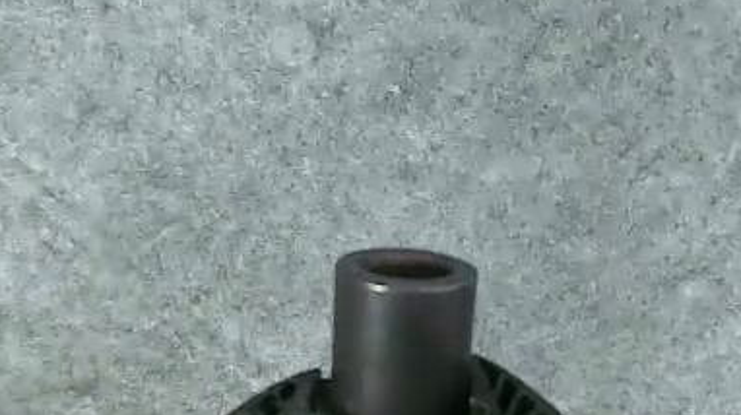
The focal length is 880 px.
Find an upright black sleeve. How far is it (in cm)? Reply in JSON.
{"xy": [400, 375], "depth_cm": 11.5}
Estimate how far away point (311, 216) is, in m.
0.231
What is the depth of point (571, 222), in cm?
22.9
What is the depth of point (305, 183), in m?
0.230
